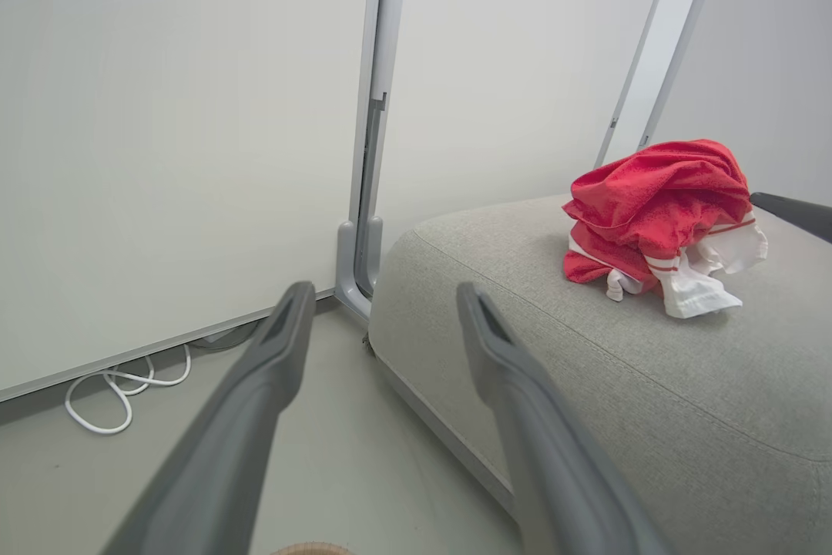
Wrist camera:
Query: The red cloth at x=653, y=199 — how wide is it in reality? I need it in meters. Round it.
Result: 0.11 meters
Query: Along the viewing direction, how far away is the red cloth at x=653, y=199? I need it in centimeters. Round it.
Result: 38 centimeters
